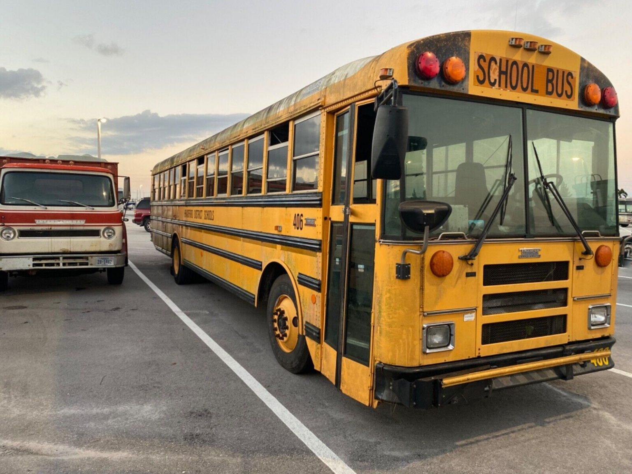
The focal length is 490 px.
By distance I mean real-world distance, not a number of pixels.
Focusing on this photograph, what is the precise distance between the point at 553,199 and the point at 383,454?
6.88ft

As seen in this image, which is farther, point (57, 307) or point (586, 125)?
point (57, 307)

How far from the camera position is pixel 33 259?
7742mm

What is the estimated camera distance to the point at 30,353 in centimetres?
514

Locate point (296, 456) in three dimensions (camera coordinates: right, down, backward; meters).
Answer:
(-0.12, 1.40, -3.10)

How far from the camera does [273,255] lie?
4926 mm

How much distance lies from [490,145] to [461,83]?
457 mm

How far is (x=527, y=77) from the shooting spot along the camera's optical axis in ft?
11.0

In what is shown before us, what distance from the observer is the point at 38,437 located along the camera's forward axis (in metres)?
3.31

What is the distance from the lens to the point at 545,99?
135 inches

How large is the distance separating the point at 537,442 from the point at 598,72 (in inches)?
107

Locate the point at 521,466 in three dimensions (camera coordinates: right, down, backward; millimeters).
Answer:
(1264, 1411, -2990)

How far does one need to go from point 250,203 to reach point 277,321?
1499 mm

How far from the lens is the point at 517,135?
3338 mm

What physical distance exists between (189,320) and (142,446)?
11.3ft

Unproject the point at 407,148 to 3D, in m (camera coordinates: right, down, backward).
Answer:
(0.57, -0.55, -3.04)

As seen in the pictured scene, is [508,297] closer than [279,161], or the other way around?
[508,297]

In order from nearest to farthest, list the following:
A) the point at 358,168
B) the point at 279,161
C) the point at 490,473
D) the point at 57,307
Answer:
1. the point at 490,473
2. the point at 358,168
3. the point at 279,161
4. the point at 57,307

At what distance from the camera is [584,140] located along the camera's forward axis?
11.9 feet

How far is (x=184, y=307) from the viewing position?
24.4 feet

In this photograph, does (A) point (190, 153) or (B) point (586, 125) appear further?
(A) point (190, 153)

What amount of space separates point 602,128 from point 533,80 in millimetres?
796

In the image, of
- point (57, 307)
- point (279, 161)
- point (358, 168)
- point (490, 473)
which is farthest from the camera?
point (57, 307)
